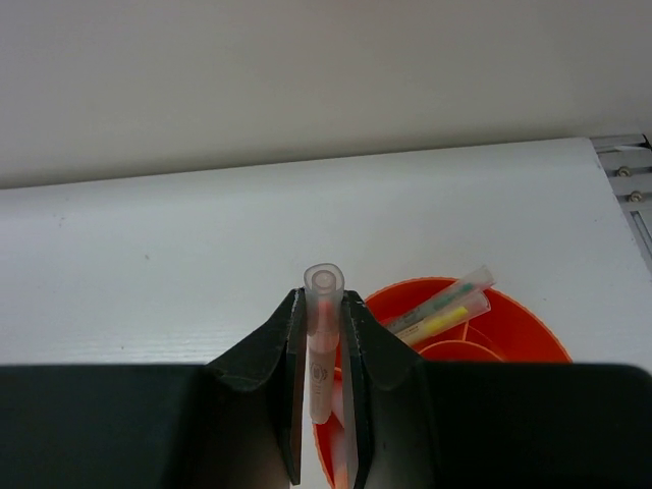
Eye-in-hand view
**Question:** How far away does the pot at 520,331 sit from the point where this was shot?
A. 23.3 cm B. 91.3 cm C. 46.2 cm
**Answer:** A

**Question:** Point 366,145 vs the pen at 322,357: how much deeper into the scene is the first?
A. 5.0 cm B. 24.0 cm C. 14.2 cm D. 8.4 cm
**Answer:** B

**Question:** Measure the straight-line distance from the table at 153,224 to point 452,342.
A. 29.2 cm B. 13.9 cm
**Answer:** A

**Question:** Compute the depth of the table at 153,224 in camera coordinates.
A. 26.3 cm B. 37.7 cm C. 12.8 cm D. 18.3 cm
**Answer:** B

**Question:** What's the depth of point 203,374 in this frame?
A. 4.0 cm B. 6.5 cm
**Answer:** A

